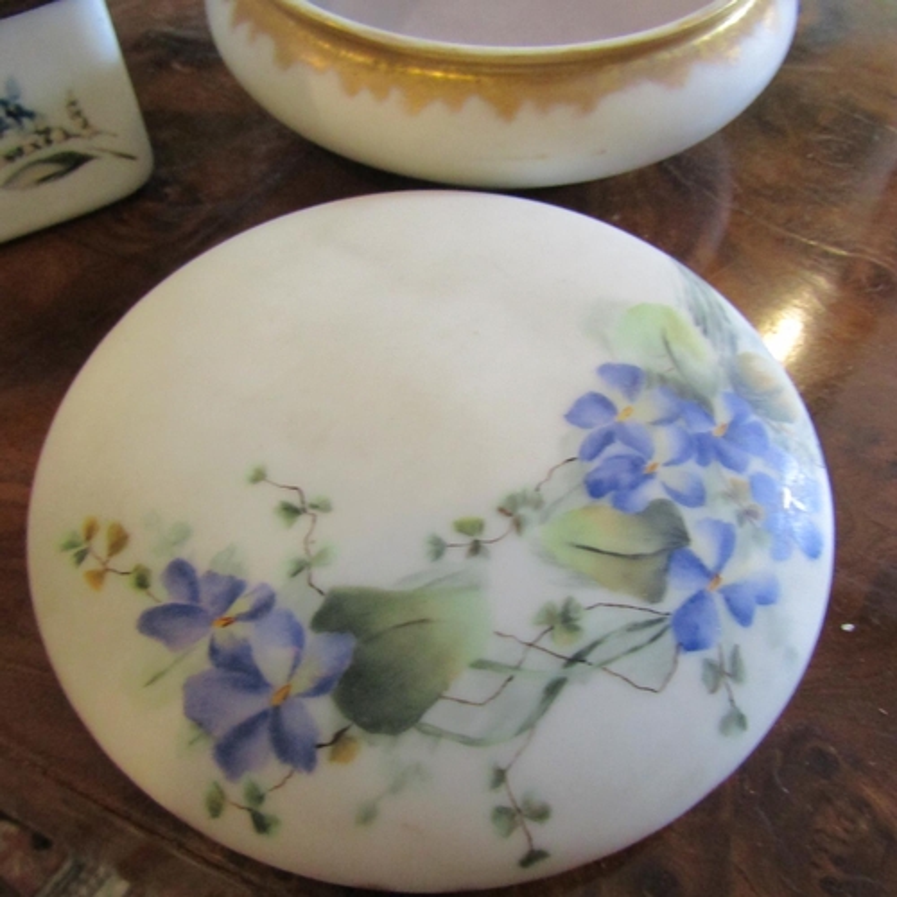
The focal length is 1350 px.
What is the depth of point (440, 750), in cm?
22.2
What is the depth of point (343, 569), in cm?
22.9
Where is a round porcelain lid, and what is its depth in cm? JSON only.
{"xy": [433, 542], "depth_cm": 23.0}
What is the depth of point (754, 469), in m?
0.249
